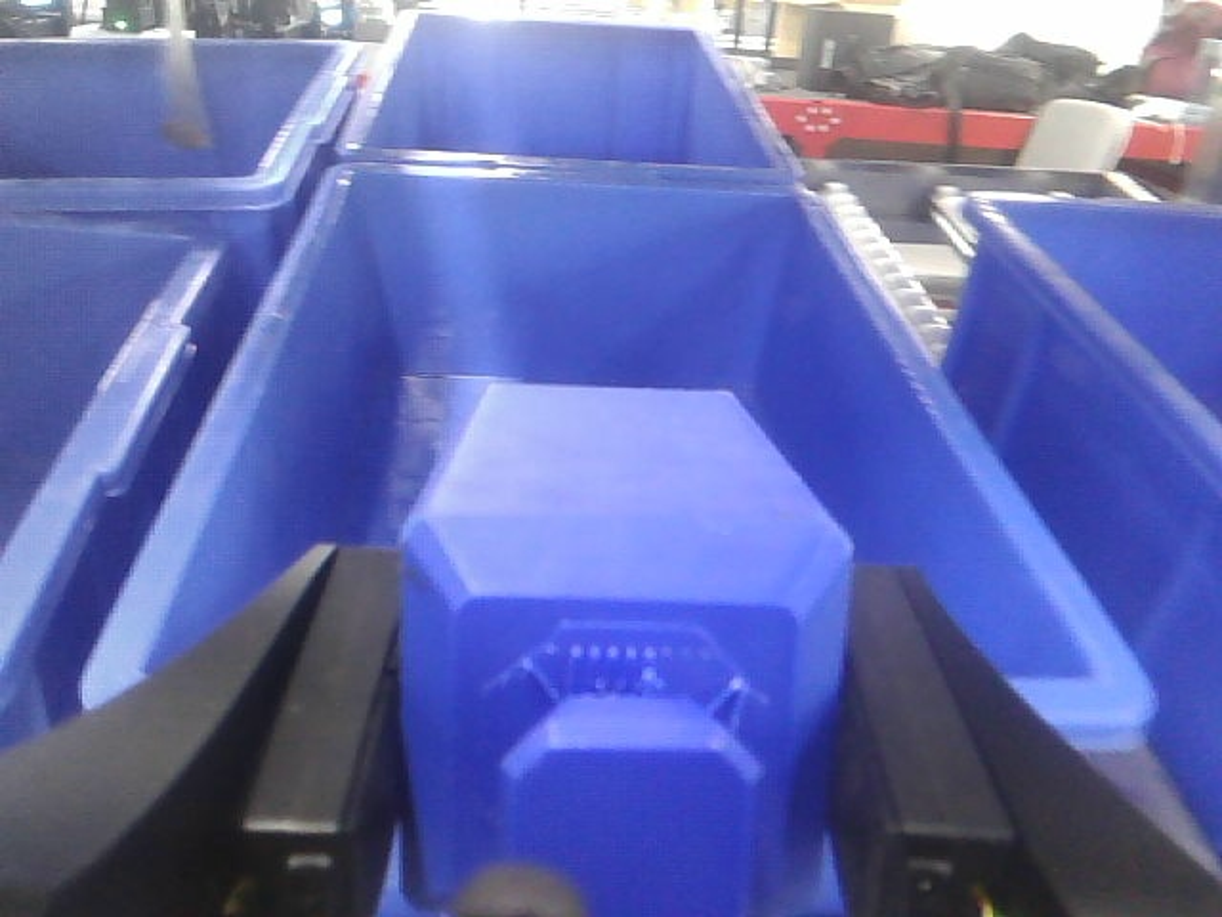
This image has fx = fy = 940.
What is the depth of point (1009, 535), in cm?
38.6
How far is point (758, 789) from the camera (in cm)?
8.4
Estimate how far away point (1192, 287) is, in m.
0.74
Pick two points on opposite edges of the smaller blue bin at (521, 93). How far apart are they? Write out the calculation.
Actual span ≈ 33.1 cm
Edge pixels: (366, 86), (759, 106)
Apparent span = √((759 - 366)² + (106 - 86)²) = 394 px
